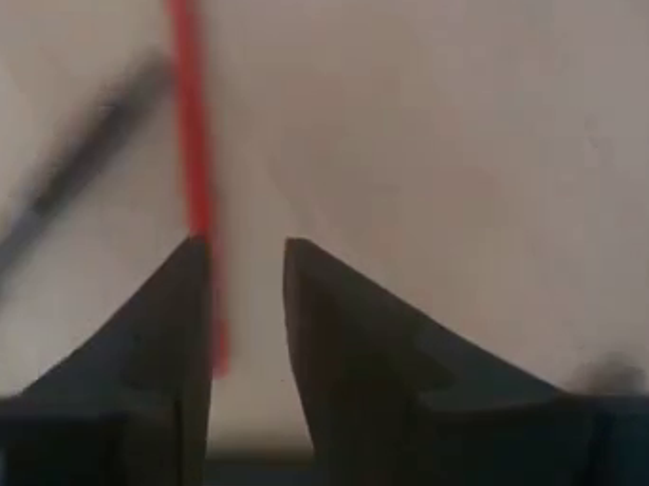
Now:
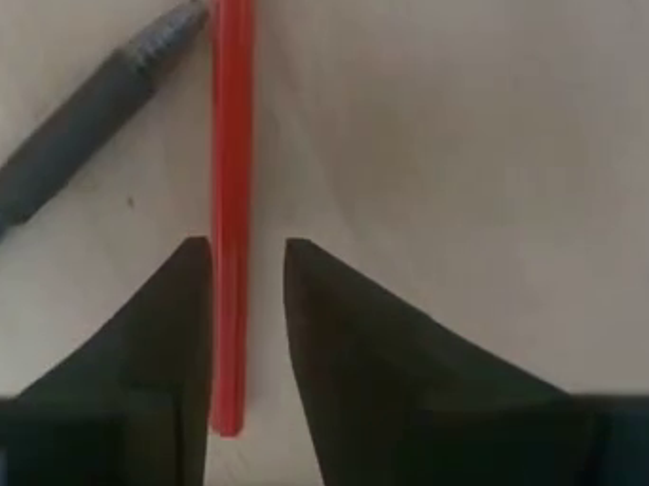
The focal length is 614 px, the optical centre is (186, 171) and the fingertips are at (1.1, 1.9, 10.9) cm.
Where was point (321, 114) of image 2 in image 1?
[260, 134]
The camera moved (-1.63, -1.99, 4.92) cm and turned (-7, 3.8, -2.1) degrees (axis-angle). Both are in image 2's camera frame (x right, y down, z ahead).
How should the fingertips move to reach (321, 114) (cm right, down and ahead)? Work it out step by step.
Same point in image 1: (260, 134)
Lens distortion: small
Without the rotation = (260, 134) rotated by (7, -3.8, 2.1) degrees = (222, 60)
Shift in x = 222 − 321 = -99 px
Pixels from centre = 222 − 186 = 36 px
Depth = (focal length × move right − pixels from centre × move ahead) / shift = (614 × (-1.63) − 36 × 4.92) / (-99) = (-1000.82 − 177.12) / (-99) = -1177.94 / (-99) = 11.9 cm
Right of the camera = (x − centre x) × depth / focal length = (321 − 186) × 11.9 / 614 = 2.6 cm
Down from the camera = (y − centre y) × depth / focal length = (114 − 171) × 11.9 / 614 = -1.1 cm
Offset = (right, down, depth) − fingertips = (2.6, -1.1, 11.9) − (1.1, 1.9, 10.9) = (1.5, -3.0, 1.0) cm
If I closed now, would that point be between the fingertips? no
